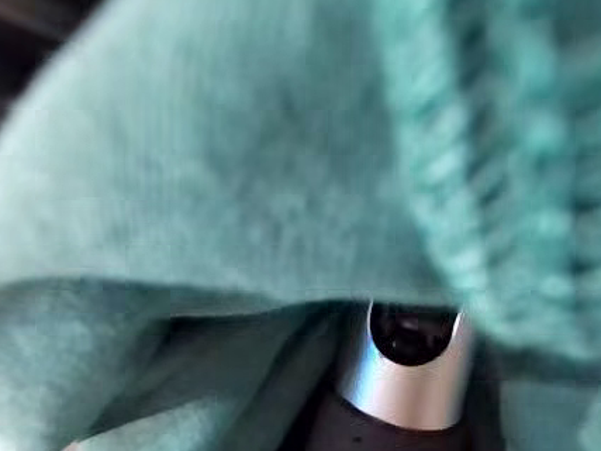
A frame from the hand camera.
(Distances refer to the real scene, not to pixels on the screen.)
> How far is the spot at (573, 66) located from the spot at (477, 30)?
It's about 1.2 cm.
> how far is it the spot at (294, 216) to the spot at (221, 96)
approx 2.5 cm
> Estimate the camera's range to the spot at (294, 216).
Roughly 6.5 cm.
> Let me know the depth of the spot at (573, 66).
Around 5.3 cm.
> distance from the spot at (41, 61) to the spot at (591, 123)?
Estimated: 6.3 cm.
